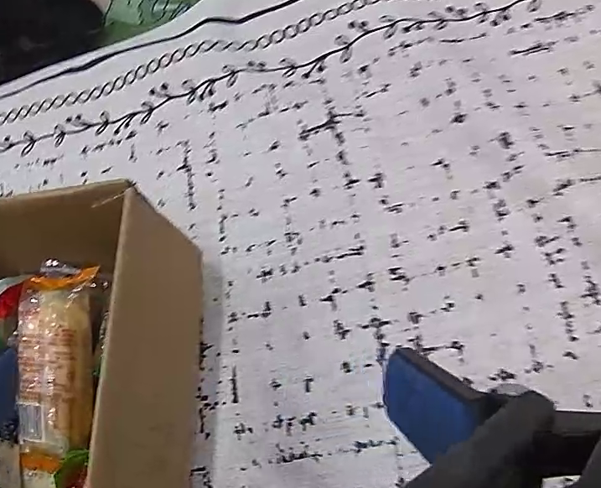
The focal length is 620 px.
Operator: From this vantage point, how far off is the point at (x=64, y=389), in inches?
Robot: 10.9 inches
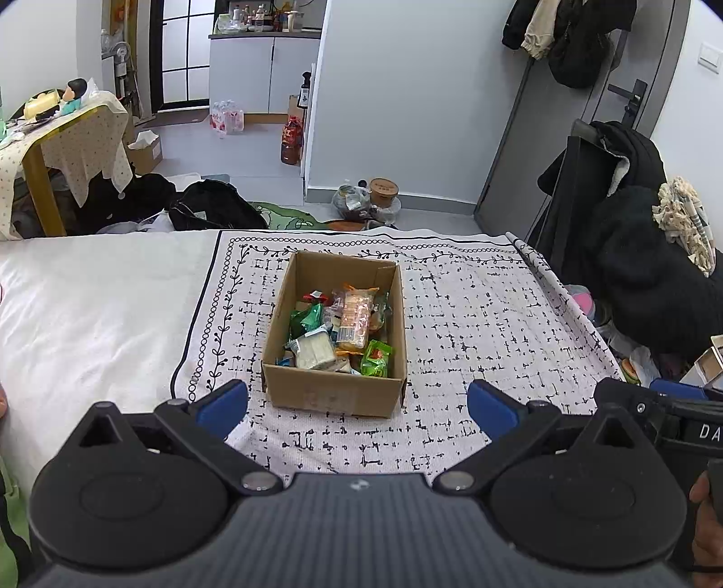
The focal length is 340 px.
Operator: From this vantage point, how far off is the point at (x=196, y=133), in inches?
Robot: 81.3 inches
